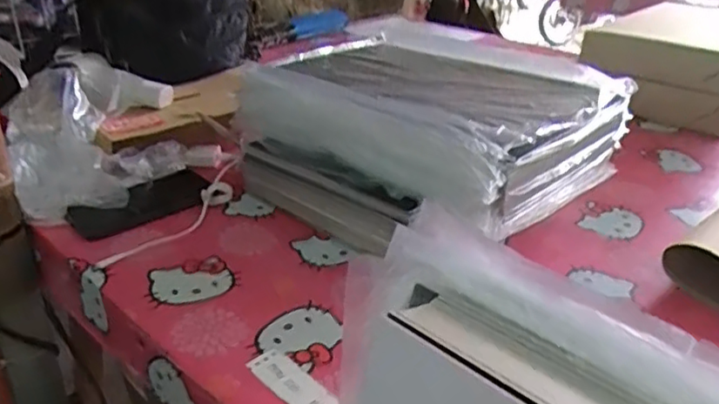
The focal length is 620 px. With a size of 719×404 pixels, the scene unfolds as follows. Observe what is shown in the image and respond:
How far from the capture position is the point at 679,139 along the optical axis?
995 millimetres

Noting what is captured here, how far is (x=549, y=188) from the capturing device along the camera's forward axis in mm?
659

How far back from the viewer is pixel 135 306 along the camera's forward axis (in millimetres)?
587

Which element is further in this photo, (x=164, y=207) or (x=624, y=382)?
(x=164, y=207)

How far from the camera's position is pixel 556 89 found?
2.439 ft

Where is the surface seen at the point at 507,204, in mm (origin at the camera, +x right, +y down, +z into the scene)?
(143, 2, 604)

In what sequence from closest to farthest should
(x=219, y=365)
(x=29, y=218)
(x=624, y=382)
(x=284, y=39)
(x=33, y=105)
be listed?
(x=624, y=382)
(x=219, y=365)
(x=29, y=218)
(x=33, y=105)
(x=284, y=39)

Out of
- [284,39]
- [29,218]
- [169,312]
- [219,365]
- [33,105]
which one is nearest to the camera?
[219,365]

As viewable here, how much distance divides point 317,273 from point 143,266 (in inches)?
6.94

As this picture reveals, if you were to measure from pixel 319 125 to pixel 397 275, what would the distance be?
492mm

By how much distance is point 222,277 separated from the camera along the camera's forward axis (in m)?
0.62

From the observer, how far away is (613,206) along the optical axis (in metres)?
0.76

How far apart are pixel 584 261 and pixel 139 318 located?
0.45 metres

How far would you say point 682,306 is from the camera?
0.60 m

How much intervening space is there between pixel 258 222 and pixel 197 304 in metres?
0.16

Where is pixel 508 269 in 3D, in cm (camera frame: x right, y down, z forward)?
(7.1, 3.2, 29.8)

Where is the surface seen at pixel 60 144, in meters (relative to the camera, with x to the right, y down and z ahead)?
(-0.362, -0.070, 0.757)

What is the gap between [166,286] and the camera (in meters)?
0.61

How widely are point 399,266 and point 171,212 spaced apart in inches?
19.44

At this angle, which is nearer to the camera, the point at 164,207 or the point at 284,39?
the point at 164,207

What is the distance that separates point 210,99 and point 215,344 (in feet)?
1.56

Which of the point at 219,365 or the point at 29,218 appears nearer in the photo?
the point at 219,365

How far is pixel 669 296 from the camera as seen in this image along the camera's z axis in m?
0.61
